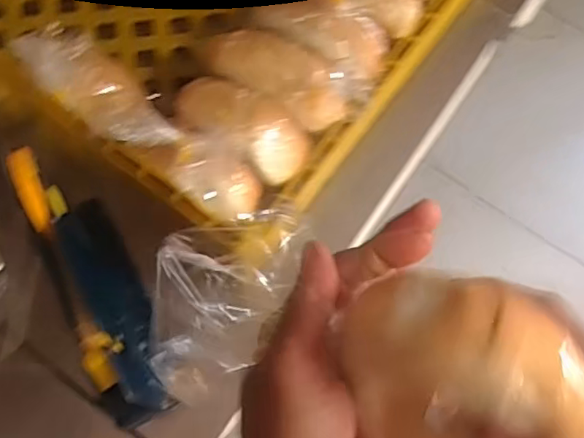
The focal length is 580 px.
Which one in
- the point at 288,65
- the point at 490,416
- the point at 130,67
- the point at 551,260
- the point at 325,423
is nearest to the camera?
the point at 490,416

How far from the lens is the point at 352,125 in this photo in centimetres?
55.8

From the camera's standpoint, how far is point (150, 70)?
63.4 cm

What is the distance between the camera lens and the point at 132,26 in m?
0.655

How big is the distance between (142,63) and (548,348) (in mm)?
544

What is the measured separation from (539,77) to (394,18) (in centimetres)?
116.1

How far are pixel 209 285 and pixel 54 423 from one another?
34.6 centimetres

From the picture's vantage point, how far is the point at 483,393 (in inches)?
7.90

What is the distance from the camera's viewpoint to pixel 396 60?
57.8 cm

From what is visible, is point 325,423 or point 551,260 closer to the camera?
point 325,423

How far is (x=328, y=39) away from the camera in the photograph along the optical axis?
542 millimetres

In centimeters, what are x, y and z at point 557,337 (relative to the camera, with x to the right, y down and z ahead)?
(10.1, 4.5, 22.0)

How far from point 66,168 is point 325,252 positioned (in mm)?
425

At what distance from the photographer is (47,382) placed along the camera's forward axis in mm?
522

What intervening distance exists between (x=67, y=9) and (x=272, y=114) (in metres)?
0.299

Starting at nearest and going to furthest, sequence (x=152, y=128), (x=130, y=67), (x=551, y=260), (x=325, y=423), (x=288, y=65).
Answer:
1. (x=325, y=423)
2. (x=152, y=128)
3. (x=288, y=65)
4. (x=130, y=67)
5. (x=551, y=260)

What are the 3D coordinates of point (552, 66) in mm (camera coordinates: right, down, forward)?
(703, -412, 1550)

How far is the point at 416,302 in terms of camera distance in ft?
0.720

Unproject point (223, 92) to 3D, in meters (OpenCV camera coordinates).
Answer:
(-0.061, -0.114, 0.516)

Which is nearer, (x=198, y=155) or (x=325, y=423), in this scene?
(x=325, y=423)

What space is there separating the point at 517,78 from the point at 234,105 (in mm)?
1294

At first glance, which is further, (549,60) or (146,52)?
(549,60)

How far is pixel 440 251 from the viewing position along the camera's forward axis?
1494 millimetres
